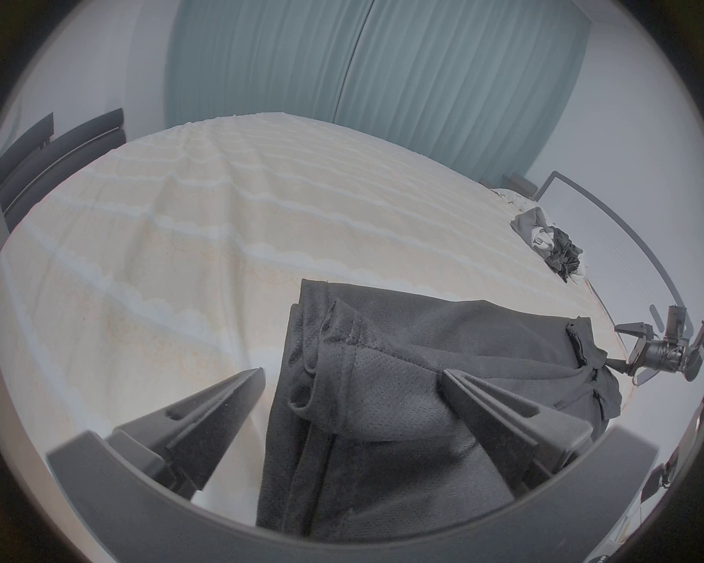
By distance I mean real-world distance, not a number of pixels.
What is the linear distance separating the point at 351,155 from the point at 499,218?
1.699ft

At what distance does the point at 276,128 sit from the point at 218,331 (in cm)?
65.0

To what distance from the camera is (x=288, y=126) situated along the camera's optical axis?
53.8 centimetres

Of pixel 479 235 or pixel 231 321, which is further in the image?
pixel 479 235

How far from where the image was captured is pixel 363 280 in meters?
0.147

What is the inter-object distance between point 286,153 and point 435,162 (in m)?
1.007

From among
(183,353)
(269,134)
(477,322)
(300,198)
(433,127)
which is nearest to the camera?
(183,353)

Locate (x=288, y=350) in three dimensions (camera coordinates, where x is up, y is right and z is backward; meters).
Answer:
(-0.036, -0.032, -0.094)

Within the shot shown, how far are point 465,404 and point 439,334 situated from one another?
58 millimetres

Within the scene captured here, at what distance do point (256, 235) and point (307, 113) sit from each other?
5.073 ft

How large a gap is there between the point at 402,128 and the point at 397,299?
156.7cm

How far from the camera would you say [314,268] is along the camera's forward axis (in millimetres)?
139

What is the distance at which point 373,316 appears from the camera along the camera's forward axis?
0.381ft

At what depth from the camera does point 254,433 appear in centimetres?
6.5

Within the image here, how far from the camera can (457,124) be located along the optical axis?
104.9cm

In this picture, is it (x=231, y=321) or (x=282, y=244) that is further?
(x=282, y=244)

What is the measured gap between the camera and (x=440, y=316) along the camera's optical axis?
0.426ft

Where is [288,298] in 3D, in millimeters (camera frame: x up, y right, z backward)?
(-11, -39, -117)

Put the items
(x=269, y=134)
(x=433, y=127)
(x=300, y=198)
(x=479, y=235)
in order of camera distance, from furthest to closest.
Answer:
(x=433, y=127) > (x=269, y=134) > (x=479, y=235) > (x=300, y=198)

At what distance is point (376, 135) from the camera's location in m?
1.201

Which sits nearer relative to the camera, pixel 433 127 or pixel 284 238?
pixel 284 238

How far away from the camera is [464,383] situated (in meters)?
0.074

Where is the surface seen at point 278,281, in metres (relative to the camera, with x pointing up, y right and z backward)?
(0.000, -0.048, -0.123)
